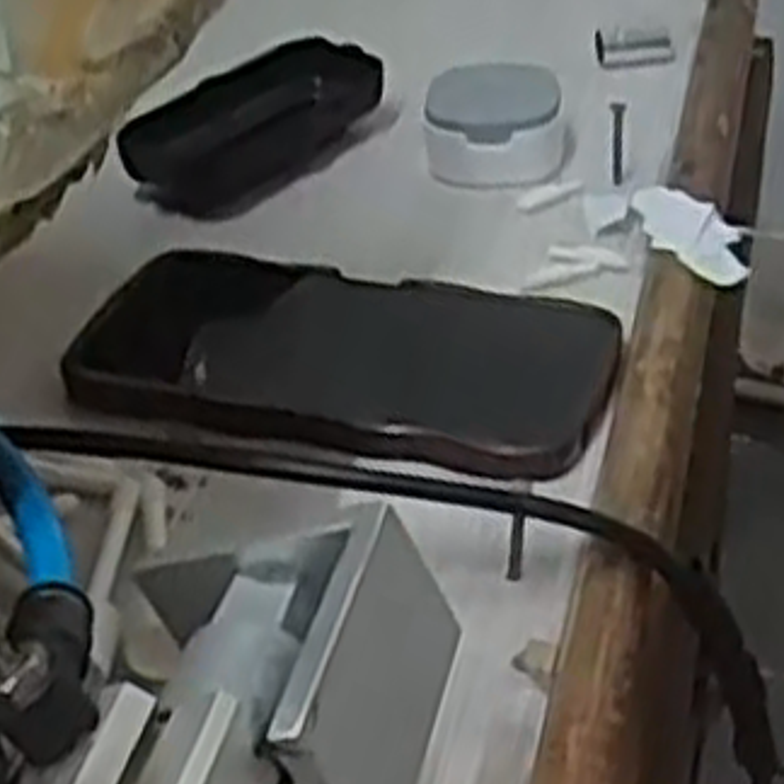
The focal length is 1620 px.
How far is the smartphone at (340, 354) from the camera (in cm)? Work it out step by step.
Opposite edges: (81, 329), (609, 403)
Real span parallel to the image plane ≈ 16.9 cm
Span in the image = √((609 − 81)² + (403 − 329)²) = 533 px
Distance from the camera = focal length × real span / span in the image = 1620 × 16.9 / 533 = 51.4 cm
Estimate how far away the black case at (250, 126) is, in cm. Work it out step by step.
Opposite edges: (137, 183), (379, 60)
Real span parallel to the image plane ≈ 10.9 cm
Span in the image = √((379 − 137)² + (183 − 60)²) = 271 px
Distance from the camera = focal length × real span / span in the image = 1620 × 10.9 / 271 = 65.2 cm
